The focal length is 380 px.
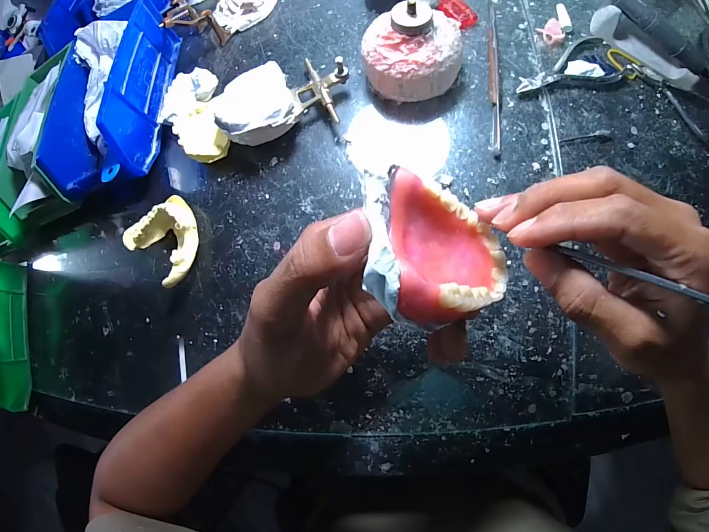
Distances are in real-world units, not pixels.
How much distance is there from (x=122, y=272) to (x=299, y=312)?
0.24 m

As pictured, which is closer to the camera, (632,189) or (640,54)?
(632,189)

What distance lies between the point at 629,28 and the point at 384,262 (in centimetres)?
36.7

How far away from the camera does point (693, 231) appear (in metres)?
0.10

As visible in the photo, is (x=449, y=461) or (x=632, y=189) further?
(x=449, y=461)

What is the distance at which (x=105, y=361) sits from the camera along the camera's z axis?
29.0cm

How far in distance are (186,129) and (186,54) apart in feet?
0.39

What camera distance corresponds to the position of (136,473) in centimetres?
20.8

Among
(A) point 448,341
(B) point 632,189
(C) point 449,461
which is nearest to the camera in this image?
(B) point 632,189

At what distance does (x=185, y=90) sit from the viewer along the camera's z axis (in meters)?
0.29

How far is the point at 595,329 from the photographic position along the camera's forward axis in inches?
4.83

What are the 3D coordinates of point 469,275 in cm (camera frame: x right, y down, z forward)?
(4.8, 0.4, 15.3)

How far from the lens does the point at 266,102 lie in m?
0.25

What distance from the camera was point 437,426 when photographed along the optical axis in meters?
0.24

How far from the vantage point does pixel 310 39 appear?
0.30m

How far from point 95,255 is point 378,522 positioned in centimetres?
35.7

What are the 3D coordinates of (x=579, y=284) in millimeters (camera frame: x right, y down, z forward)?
(85, 6, 125)

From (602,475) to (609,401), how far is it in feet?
3.05

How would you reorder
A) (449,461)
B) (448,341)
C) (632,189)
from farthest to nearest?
(449,461) → (448,341) → (632,189)

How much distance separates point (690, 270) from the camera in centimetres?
10.2

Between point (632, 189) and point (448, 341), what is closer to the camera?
point (632, 189)

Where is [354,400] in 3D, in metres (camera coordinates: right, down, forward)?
(-0.002, 0.093, 0.254)

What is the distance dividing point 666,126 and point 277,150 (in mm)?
346
